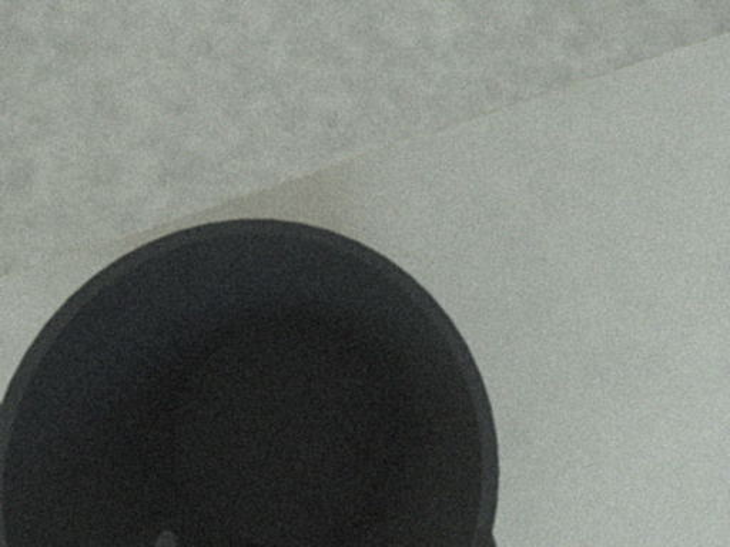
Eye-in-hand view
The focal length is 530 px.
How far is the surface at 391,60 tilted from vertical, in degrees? 90
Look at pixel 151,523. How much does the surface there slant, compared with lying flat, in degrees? 80
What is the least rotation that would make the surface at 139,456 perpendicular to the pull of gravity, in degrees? 79
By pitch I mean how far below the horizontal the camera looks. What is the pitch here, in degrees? 78
